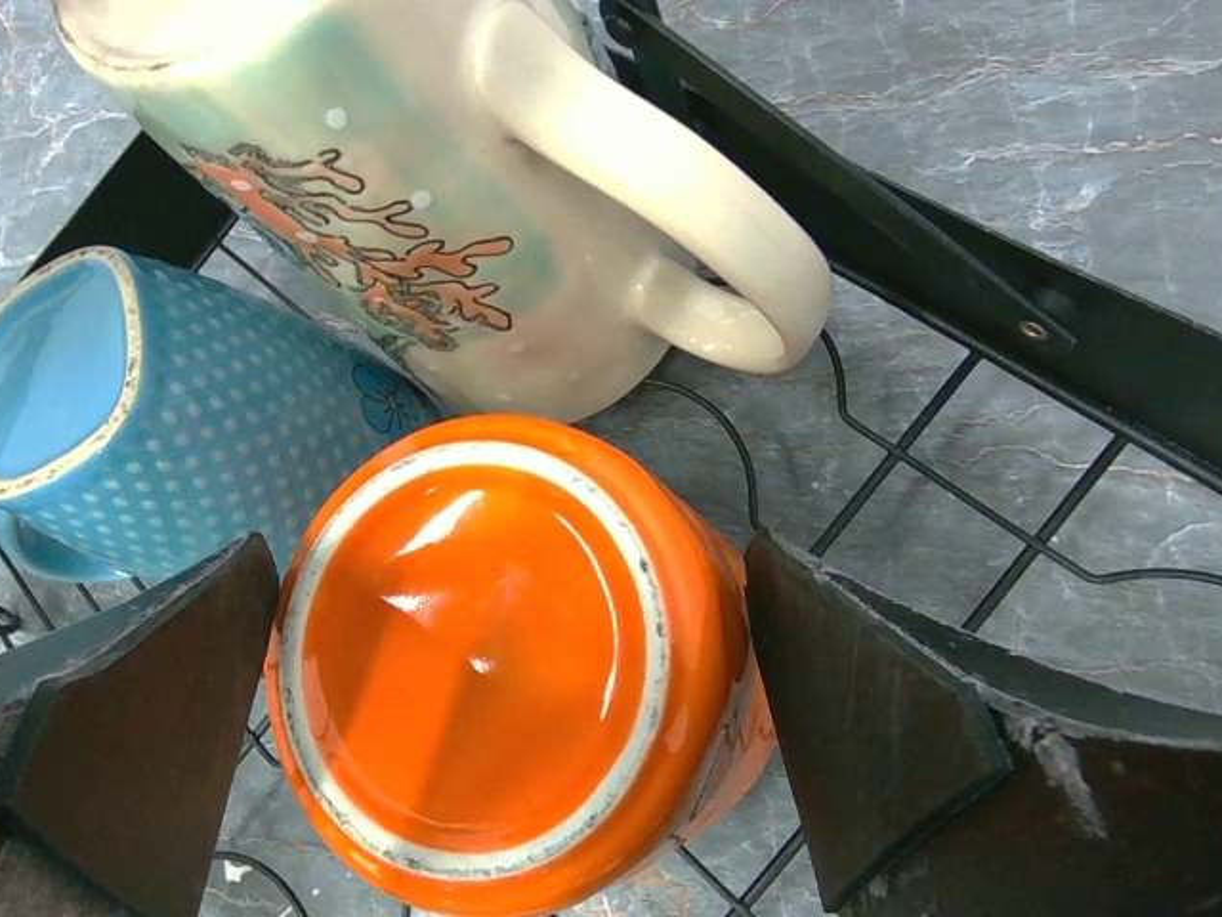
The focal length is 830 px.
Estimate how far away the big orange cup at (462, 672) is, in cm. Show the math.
Physical size ≈ 7.8 cm
Edge pixels: (271, 708), (745, 621)
Apparent size = √((745 − 271)² + (708 − 621)²) = 482 px
Distance from the camera = focal length × physical size ÷ apparent size = 830 × 7.8 ÷ 482 = 13.4 cm
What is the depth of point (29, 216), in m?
0.400
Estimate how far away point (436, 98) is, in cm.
13.0
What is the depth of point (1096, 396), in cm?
18.3
